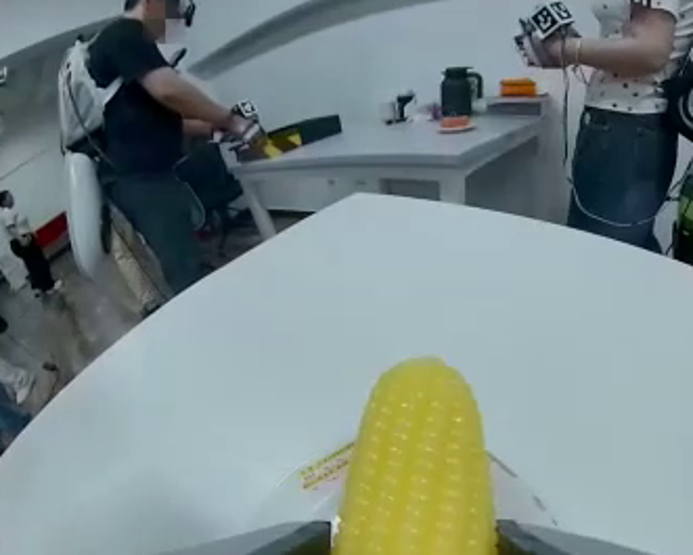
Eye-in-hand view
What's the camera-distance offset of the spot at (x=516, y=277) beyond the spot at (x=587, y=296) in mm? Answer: 41
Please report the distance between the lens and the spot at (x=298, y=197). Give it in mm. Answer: 2871
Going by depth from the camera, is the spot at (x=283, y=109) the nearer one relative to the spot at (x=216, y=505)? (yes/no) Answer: No
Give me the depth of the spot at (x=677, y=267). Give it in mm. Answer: 224
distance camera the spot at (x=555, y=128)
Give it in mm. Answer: 1227
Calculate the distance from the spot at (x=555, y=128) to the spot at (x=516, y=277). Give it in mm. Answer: 1406
